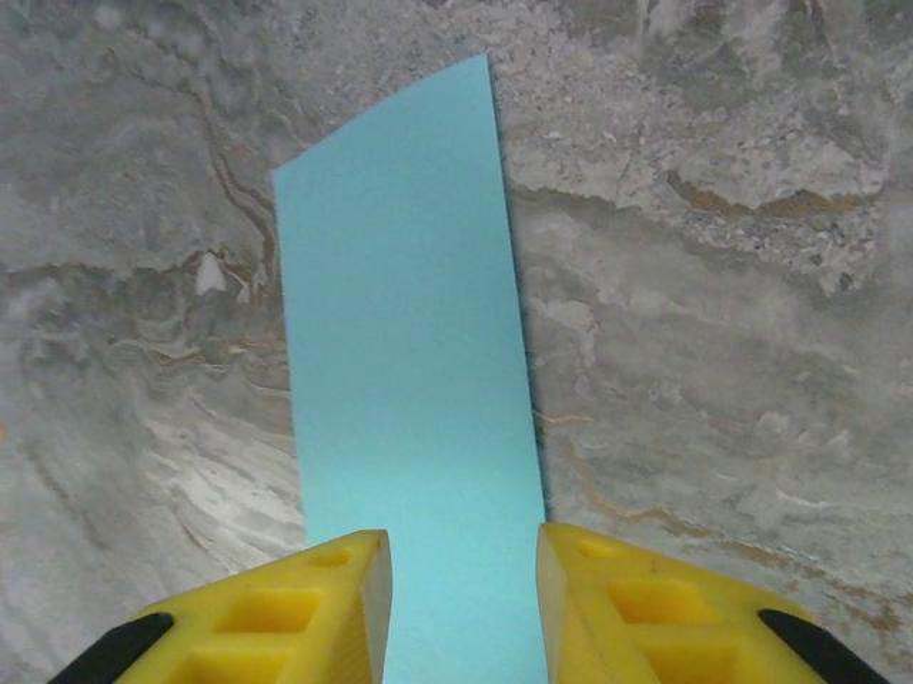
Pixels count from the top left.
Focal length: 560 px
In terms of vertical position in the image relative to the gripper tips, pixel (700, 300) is further up.
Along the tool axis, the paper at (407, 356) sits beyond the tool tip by 8.4 centimetres.
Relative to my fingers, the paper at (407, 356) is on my left.
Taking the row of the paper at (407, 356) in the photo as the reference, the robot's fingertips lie below it.
